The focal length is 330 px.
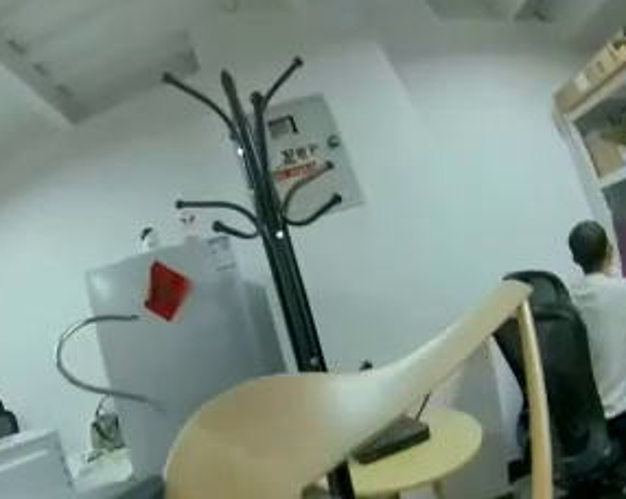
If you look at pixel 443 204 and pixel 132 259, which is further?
pixel 443 204

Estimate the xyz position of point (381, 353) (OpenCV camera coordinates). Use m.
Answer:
(0.301, 0.425, 1.370)

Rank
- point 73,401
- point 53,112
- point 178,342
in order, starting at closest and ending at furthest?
point 178,342, point 73,401, point 53,112

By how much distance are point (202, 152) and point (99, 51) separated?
1002 mm

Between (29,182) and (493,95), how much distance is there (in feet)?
9.489

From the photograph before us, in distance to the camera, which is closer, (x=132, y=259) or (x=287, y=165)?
(x=132, y=259)

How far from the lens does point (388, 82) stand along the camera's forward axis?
1.684m

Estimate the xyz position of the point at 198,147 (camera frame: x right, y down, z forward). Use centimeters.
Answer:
(-56.2, -53.6, 163.4)

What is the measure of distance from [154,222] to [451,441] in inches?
64.38

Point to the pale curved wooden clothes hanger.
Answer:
[412,381]

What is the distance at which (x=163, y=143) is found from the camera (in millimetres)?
1757

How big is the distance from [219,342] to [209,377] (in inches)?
4.73

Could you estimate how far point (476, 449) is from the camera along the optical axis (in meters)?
0.804

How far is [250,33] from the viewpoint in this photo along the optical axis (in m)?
1.720

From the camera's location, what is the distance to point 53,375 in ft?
4.628

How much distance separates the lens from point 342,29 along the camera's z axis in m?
1.758

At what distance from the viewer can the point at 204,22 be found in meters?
1.738

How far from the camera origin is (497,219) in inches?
65.91
